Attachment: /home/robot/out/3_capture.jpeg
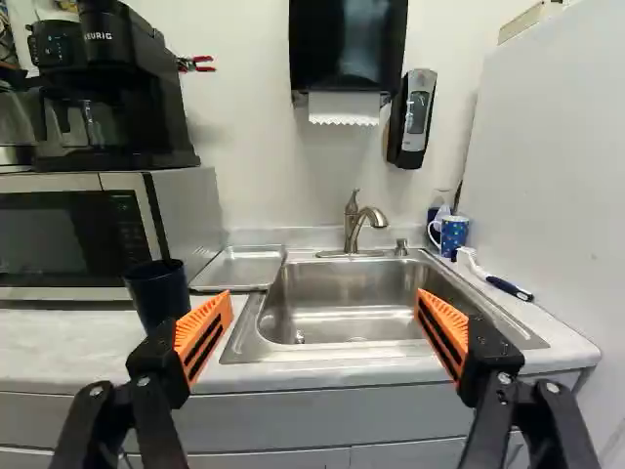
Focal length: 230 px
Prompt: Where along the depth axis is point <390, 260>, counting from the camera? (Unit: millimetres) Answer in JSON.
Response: {"value_mm": 851}

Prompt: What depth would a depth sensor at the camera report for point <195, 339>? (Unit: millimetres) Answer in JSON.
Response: {"value_mm": 131}

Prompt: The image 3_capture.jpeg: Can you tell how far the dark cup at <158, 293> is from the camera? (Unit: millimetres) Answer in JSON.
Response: {"value_mm": 377}

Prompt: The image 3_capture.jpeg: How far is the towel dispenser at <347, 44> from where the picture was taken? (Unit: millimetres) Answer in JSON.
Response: {"value_mm": 572}

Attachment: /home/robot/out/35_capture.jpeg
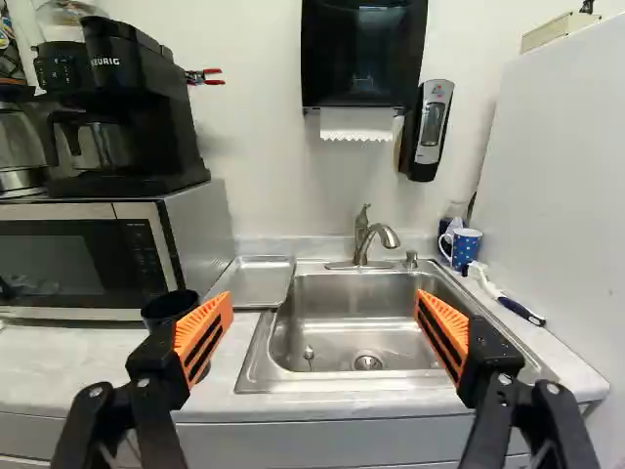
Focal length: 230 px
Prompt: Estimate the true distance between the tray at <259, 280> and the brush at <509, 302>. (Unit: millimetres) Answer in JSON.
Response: {"value_mm": 749}

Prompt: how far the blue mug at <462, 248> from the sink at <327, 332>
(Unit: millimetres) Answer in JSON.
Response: {"value_mm": 557}

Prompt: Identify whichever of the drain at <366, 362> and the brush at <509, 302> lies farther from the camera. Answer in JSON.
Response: {"value": "drain"}

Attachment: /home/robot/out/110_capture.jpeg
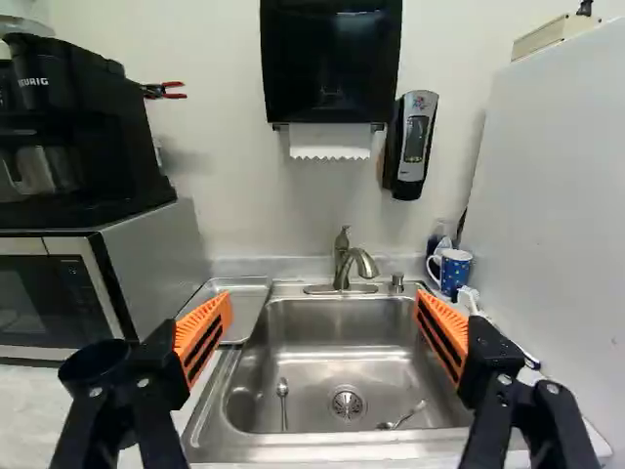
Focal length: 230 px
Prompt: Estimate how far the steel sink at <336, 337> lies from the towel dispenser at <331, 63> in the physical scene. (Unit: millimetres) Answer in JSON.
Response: {"value_mm": 777}

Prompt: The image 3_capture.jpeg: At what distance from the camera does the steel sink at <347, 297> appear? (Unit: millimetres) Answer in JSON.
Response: {"value_mm": 873}

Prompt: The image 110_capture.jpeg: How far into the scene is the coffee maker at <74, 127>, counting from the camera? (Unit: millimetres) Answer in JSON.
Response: {"value_mm": 470}

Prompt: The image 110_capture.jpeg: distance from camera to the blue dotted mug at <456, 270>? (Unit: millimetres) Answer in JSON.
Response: {"value_mm": 729}

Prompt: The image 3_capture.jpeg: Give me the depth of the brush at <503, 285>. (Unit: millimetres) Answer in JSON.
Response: {"value_mm": 631}

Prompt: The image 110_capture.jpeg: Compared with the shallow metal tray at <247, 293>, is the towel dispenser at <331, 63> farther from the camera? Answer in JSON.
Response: {"value": false}

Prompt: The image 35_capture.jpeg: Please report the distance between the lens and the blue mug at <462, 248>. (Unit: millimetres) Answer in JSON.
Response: {"value_mm": 804}

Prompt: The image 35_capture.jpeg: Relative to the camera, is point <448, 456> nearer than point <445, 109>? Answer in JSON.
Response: {"value": true}

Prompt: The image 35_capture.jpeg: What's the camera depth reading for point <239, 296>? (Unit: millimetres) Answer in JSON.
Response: {"value_mm": 710}

